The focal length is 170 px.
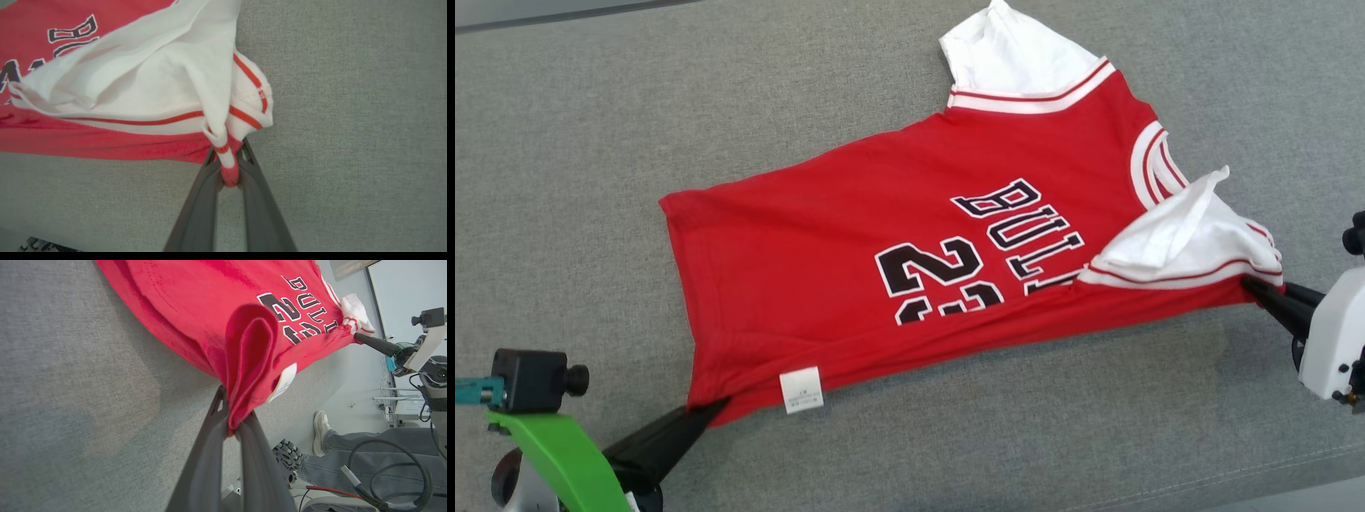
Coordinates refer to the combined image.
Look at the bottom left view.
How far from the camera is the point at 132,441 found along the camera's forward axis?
132 mm

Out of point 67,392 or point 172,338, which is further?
point 172,338

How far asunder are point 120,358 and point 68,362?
1.21 inches

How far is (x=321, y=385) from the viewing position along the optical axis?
365 mm

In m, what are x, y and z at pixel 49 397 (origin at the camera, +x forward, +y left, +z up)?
(0.103, 0.110, -0.011)

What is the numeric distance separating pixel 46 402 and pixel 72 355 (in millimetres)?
33

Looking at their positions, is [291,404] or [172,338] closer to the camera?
[172,338]

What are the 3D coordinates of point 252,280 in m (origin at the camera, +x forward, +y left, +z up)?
(0.217, -0.038, 0.129)

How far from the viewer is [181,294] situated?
6.12 inches

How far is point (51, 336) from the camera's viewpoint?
105mm

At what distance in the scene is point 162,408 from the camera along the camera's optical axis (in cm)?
14.7

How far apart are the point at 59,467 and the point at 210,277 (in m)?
0.208

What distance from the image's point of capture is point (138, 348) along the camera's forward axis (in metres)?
0.137

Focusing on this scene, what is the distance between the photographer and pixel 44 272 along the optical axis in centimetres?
10.3

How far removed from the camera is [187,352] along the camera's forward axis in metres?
0.146

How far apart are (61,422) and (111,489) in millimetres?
61

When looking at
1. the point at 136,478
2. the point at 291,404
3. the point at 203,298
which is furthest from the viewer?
the point at 291,404
